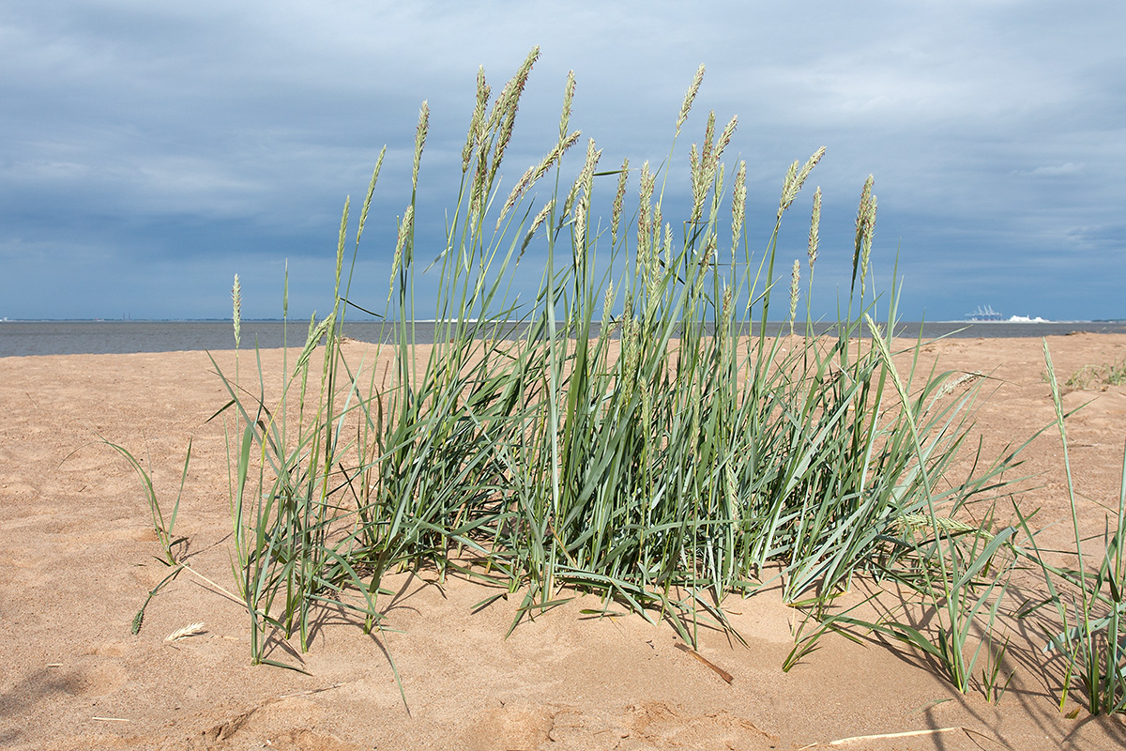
How far does the camera sit from the seed head at <477, 120>? Don't use digits.
one hundred thirty-three centimetres
distance from camera to the wheat-like seed head at <510, 109>? Don't use digits.
one hundred thirty-two centimetres
How far back from the lens is the spot at pixel <516, 626>? Don't use digits.
one hundred thirty-eight centimetres
The seed head at <477, 120> to the spot at pixel <516, 626>, how far? Don't use digits.
eighty-three centimetres
How much distance separates the camera from the spot at pixel <768, 605>? Don't use digits.
one hundred forty-four centimetres
